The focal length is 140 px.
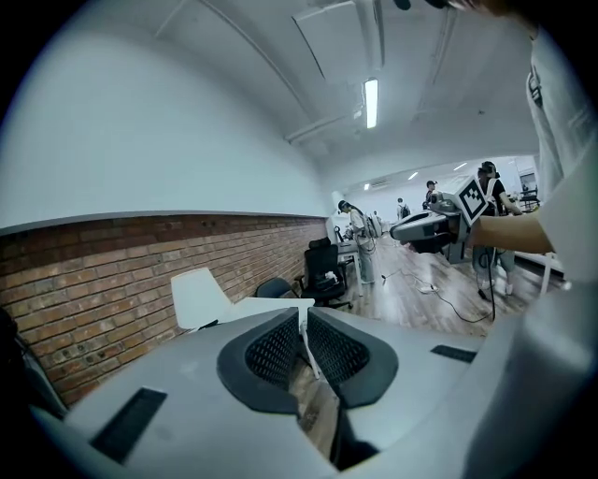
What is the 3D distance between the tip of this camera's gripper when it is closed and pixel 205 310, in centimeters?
52.0

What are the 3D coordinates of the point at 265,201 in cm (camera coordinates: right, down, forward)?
(-34.1, -36.9, 133.3)

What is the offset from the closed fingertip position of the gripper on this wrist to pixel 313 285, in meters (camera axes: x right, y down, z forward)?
(0.160, 0.560, 1.685)

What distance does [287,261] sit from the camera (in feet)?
5.734

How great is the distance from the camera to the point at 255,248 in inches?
50.86

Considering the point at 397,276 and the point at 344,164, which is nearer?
the point at 397,276

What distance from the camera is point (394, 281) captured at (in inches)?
85.43

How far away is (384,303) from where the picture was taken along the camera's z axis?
1.651 meters

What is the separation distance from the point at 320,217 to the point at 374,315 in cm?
230.7

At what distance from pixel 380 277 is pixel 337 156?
305.4 centimetres

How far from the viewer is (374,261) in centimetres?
252.2

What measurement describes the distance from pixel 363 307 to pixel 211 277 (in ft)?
6.208

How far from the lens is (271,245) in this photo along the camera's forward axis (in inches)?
59.93

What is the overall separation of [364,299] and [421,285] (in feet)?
3.075

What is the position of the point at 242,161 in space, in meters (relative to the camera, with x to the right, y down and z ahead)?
(-0.516, -0.692, 1.108)

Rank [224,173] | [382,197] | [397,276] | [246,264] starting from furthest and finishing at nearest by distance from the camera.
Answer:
[382,197] → [397,276] → [246,264] → [224,173]

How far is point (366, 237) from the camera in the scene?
239.5cm

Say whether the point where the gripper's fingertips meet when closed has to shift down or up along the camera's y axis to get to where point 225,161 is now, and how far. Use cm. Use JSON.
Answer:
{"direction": "up", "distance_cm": 65.6}

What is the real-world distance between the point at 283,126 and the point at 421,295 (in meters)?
3.435

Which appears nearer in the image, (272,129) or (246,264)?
(246,264)

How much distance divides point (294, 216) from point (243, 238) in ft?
3.245

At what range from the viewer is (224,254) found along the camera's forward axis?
0.979 meters

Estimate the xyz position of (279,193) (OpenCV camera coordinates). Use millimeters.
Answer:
(-247, -546, 1615)

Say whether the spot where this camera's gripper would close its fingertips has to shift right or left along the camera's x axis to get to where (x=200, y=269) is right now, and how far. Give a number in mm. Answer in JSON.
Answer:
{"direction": "left", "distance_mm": 381}

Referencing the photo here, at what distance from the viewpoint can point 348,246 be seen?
2.410 metres

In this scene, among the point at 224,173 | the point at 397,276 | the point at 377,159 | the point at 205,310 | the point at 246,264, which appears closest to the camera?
the point at 205,310

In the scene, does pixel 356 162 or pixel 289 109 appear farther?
pixel 356 162
